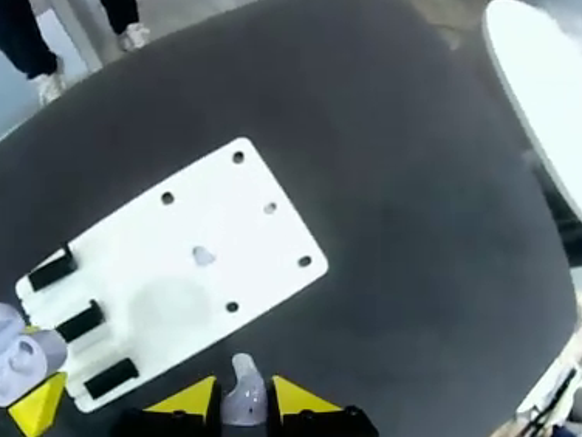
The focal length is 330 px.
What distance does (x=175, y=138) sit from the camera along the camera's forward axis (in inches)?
12.65

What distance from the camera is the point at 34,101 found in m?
0.953

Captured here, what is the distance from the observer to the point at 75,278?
0.269m

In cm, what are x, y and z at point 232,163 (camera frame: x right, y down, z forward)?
(-5.7, -5.6, 32.2)

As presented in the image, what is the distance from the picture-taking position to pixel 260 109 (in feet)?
1.128

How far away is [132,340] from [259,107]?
0.273 meters

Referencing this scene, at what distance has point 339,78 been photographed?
14.58 inches

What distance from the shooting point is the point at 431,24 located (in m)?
0.432

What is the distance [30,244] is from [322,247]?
31.3cm

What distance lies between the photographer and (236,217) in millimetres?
309

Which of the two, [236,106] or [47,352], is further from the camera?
[236,106]

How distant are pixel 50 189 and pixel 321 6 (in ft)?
1.371

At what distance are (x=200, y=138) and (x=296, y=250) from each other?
0.151m

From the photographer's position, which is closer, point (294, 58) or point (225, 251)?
point (225, 251)

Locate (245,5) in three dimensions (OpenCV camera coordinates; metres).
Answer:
(-0.054, -0.299, 0.383)

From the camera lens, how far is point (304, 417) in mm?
79

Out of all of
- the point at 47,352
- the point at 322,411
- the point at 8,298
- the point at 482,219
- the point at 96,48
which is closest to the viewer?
the point at 322,411
